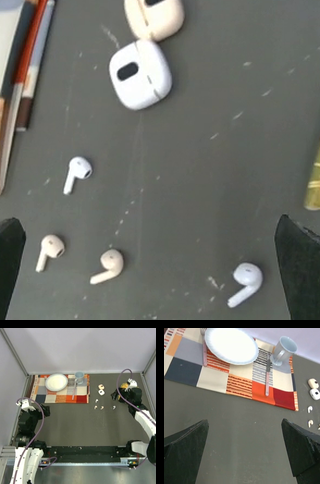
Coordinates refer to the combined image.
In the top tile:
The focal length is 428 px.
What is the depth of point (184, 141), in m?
0.326
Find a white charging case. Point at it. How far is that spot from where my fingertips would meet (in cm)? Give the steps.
Where the fingertips would meet: pixel (149, 228), depth ≈ 14.9 cm
White charging case: pixel (139, 74), depth ≈ 32.5 cm
Ahead = object depth - fingertip depth = 32.5 - 14.9 = 17.6 cm
Right of the fingertips ≈ -1.2 cm
Down from the fingertips ≈ -9.3 cm
Straight-line distance = sqrt(ahead^2 + right^2 + down^2) = sqrt(17.6^2 + (-1.2)^2 + (-9.3)^2) = 19.9 cm
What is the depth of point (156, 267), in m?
0.309
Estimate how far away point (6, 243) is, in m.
0.133
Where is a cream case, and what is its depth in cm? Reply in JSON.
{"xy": [154, 8], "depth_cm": 33.6}
